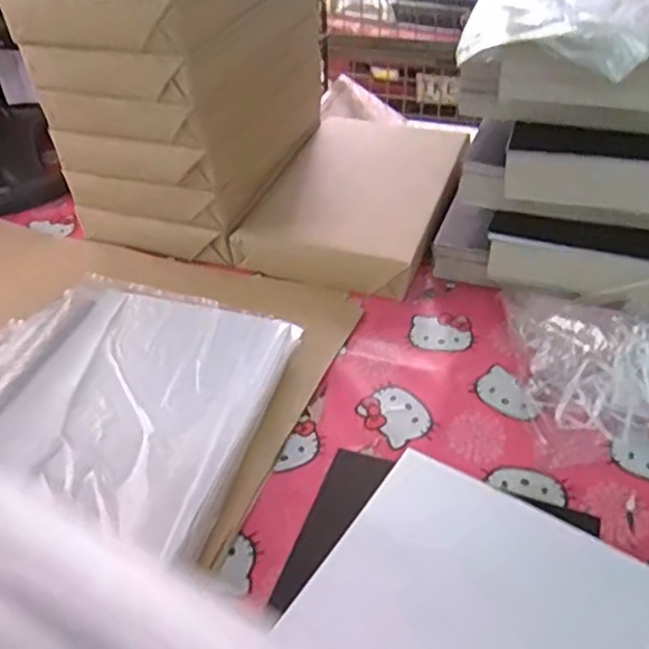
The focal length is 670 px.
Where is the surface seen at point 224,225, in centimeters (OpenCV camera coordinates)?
(-13.9, -13.8, 92.8)

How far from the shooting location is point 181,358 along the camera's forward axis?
0.78 m

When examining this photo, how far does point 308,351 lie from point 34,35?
531 mm

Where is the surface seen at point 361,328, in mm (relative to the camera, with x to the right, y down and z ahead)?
(48, 5, 853)

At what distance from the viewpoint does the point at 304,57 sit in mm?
1025

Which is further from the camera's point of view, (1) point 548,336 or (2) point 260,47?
(2) point 260,47

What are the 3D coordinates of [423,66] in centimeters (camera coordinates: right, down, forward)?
(30.6, -79.6, 205.9)

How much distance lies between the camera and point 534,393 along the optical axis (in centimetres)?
74.7

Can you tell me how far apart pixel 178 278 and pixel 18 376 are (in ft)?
1.04

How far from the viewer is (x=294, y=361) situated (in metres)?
0.81

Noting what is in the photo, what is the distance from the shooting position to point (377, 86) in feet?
6.85

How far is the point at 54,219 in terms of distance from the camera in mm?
1103

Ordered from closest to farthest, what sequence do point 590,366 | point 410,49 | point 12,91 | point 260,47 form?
1. point 590,366
2. point 260,47
3. point 12,91
4. point 410,49

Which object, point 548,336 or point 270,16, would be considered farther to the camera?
point 270,16

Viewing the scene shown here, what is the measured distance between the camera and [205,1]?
789 mm

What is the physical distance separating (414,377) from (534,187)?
0.26m

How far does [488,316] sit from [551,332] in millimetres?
126

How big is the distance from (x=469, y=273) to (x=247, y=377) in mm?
338

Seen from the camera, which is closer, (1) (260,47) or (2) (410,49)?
(1) (260,47)

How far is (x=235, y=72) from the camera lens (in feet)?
2.79

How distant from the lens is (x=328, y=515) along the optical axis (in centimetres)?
61.9

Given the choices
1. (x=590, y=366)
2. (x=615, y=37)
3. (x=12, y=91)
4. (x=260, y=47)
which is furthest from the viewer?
(x=12, y=91)

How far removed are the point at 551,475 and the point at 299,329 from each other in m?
0.33
